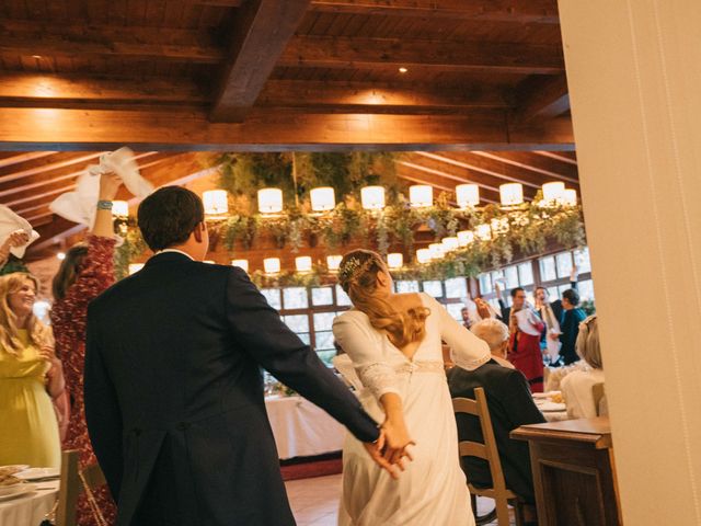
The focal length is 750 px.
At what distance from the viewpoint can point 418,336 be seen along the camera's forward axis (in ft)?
9.30

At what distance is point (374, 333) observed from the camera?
2828mm

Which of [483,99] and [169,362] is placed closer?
[169,362]

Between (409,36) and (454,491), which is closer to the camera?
(454,491)

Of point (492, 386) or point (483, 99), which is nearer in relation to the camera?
point (492, 386)

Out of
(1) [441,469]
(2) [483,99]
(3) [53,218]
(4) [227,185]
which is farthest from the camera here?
(3) [53,218]

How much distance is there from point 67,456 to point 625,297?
59.0 inches

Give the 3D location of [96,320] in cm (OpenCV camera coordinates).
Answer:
(-64, 15, 189)

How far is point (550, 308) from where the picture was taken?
30.8ft

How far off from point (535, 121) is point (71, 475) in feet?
18.8

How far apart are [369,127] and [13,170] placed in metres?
4.90

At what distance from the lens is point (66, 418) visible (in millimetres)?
3549

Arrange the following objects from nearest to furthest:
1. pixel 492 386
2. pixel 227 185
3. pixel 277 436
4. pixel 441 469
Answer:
pixel 441 469
pixel 492 386
pixel 277 436
pixel 227 185

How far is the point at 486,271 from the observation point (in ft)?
56.4

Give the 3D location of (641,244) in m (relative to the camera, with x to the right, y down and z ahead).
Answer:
(0.62, -0.04, 1.58)

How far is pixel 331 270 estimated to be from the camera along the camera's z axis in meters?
11.1

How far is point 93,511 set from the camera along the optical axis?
238 cm

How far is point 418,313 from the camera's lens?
2.86 meters

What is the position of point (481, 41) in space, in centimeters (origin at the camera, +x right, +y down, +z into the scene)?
(101, -171, 574)

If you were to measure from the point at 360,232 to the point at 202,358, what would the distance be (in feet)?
22.3

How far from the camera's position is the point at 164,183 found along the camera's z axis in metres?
11.4

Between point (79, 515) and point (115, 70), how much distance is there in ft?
13.1

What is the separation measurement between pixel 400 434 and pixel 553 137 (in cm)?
542
